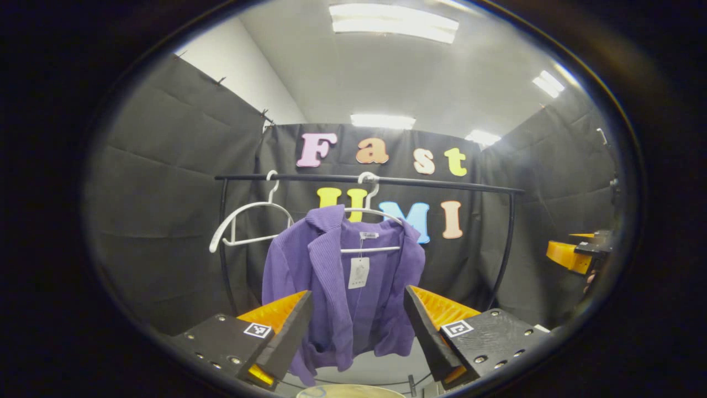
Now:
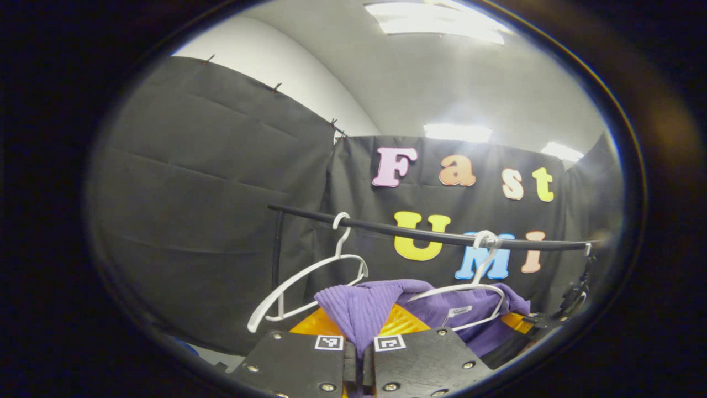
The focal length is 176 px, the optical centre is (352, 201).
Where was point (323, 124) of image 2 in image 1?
[255, 113]
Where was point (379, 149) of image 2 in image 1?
[303, 135]
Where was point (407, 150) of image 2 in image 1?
[329, 135]
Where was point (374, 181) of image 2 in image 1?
[298, 163]
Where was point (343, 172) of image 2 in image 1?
[270, 156]
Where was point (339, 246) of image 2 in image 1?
[270, 195]
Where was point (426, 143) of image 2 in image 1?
[346, 129]
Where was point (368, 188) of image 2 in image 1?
[293, 169]
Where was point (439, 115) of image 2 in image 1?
[366, 105]
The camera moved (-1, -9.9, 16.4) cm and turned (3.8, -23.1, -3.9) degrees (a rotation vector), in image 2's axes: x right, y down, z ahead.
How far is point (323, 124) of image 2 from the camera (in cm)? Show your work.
Match in image 1: (255, 113)
Lens distortion: too large to triangulate
Estimated depth ≈ 139.5 cm
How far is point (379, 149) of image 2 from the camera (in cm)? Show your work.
Match in image 1: (303, 135)
Lens distortion: too large to triangulate
Estimated depth ≈ 129.3 cm
